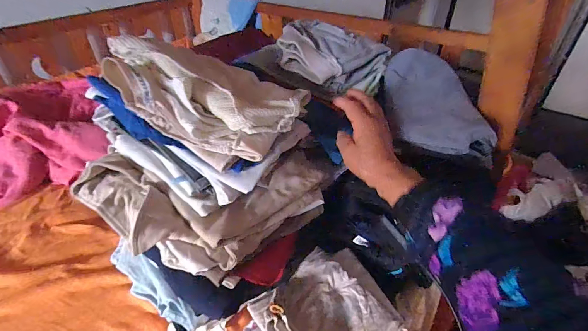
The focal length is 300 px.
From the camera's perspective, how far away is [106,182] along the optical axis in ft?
1.30

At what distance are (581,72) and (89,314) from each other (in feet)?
5.81

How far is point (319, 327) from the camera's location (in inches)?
16.91

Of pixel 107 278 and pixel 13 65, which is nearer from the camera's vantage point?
pixel 107 278

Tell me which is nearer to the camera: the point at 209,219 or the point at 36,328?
the point at 209,219

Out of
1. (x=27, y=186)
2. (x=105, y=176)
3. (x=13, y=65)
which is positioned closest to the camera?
(x=105, y=176)

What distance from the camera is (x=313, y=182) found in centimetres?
44.7

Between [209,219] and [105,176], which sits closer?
[209,219]

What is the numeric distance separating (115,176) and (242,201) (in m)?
0.17

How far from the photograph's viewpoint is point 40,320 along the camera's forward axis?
0.48 metres

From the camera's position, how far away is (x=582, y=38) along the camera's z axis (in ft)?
3.96

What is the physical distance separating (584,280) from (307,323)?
1.577 feet

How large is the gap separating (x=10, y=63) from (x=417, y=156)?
4.995ft

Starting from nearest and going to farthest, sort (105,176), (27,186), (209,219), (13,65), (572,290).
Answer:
(209,219), (105,176), (572,290), (27,186), (13,65)

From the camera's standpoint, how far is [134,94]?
33.2 cm

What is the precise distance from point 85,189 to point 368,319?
16.80 inches

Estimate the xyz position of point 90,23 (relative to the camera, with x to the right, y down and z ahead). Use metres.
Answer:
(-0.867, -0.605, 1.296)

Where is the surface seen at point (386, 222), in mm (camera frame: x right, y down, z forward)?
(157, 97, 518)

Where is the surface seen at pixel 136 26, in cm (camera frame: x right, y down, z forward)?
(-74.1, -65.5, 143.1)

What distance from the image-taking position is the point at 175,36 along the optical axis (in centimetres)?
157.4

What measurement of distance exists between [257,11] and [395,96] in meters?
1.10

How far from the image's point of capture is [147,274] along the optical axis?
44.4 cm

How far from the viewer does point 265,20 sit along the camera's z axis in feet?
4.47
